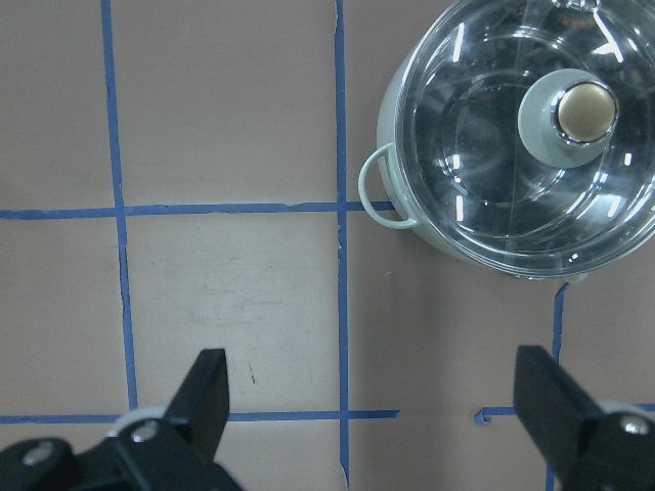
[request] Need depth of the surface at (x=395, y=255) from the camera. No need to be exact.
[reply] 524 mm
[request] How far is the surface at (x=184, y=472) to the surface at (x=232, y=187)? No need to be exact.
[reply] 451 mm
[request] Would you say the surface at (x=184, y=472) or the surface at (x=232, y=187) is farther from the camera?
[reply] the surface at (x=232, y=187)
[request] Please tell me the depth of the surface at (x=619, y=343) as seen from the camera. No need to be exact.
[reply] 538 mm
